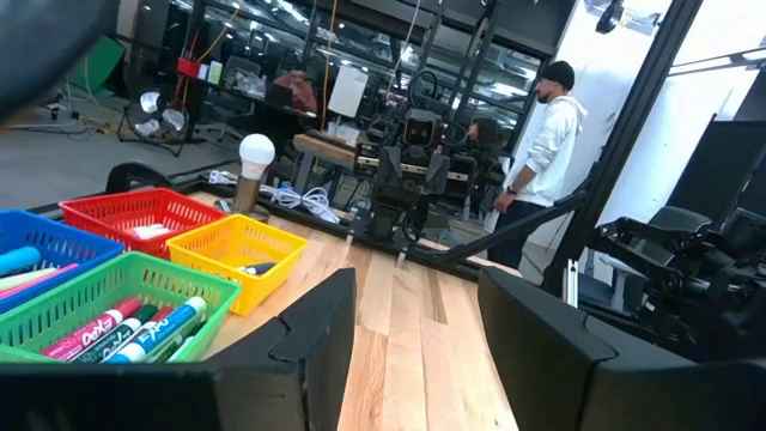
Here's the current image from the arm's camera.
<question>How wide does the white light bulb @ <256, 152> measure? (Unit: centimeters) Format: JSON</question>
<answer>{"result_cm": 5.3}</answer>
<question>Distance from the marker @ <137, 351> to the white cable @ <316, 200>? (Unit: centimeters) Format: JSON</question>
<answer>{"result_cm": 56.3}</answer>
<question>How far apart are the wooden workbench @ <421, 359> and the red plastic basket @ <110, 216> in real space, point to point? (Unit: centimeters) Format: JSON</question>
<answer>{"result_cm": 41.7}</answer>
